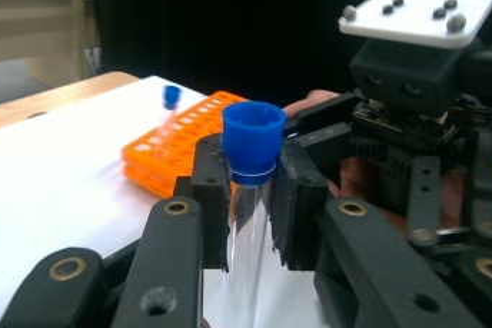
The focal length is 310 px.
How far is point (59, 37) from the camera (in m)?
1.64
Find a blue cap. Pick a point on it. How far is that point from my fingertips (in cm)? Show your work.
Where the fingertips would meet: at (240, 161), depth ≈ 11.2 cm
Blue cap: at (253, 138), depth ≈ 9.1 cm
Ahead = object depth − fingertip depth = 9.1 − 11.2 = -2.1 cm
Right of the fingertips ≈ 0.2 cm
Down from the fingertips ≈ -0.7 cm
Distance = √(ahead² + right² + down²) = √((-2.1)² + 0.2² + (-0.7)²) = 2.2 cm
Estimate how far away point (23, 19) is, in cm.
145.3
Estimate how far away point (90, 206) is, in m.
0.32
